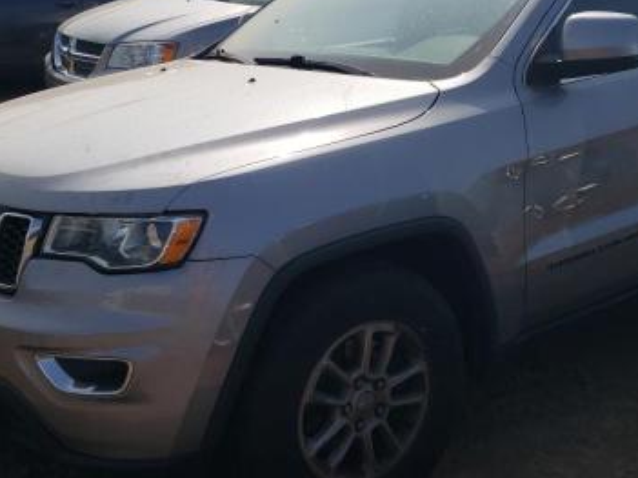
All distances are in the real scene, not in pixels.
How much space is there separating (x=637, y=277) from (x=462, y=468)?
1012mm

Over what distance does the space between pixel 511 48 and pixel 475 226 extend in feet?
2.11

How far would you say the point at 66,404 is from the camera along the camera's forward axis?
2570mm

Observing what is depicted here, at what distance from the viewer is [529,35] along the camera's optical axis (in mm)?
3277

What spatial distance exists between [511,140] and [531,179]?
0.15 meters

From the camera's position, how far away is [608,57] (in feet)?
10.3

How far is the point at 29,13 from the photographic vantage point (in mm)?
9585

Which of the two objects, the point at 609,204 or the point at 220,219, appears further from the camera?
the point at 609,204

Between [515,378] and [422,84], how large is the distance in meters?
1.51

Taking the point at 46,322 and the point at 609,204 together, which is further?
the point at 609,204

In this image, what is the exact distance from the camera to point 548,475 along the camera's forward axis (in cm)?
337

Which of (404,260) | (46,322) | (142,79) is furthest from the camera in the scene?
(142,79)

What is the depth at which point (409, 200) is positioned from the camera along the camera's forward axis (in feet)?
9.36

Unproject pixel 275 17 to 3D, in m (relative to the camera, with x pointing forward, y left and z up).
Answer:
(4.14, 0.18, 0.91)

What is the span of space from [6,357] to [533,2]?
201 centimetres

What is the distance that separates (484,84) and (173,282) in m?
1.24

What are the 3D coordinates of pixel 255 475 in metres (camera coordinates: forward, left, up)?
(2.72, 0.17, -0.64)

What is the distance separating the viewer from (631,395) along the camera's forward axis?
12.9ft

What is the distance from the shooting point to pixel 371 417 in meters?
2.93

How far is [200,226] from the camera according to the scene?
254cm

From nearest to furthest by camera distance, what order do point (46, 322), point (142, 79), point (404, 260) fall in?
point (46, 322) → point (404, 260) → point (142, 79)

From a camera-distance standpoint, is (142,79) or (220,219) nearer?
(220,219)

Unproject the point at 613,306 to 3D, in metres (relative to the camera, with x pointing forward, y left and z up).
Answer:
(3.73, -1.11, -0.25)
